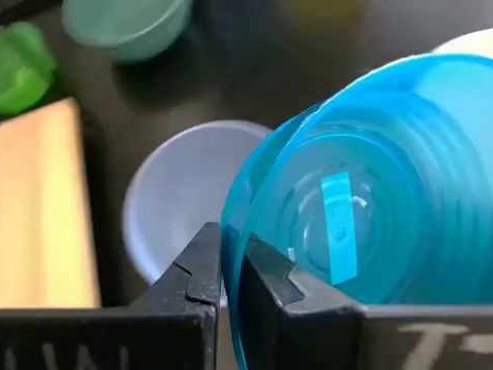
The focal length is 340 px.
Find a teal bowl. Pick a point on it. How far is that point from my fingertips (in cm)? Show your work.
Where the fingertips would meet: at (230, 242), depth ≈ 10.9 cm
Teal bowl: at (123, 25), depth ≈ 43.2 cm
Forward = object depth - fingertip depth = 43.2 - 10.9 = 32.3 cm
Right of the fingertips ≈ -10.7 cm
Down from the fingertips ≈ -22.6 cm
Total distance = √(forward² + right² + down²) = √(32.3² + (-10.7)² + (-22.6)²) = 40.8 cm
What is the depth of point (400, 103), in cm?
12.5
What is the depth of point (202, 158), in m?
0.312
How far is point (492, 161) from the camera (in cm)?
12.5
